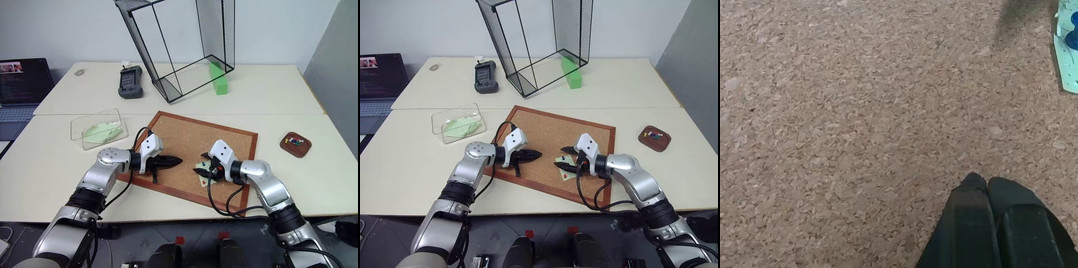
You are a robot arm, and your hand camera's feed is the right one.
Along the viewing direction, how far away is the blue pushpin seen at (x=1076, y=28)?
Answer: About 133 mm.
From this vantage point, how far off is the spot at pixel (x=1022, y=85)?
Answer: Depth: 129 mm.
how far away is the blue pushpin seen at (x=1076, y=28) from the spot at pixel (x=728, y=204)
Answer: About 123 mm apart.
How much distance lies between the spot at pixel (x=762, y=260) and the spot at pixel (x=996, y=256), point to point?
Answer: About 63 mm, straight-line.
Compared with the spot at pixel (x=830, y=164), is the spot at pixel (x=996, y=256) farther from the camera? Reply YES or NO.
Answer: NO
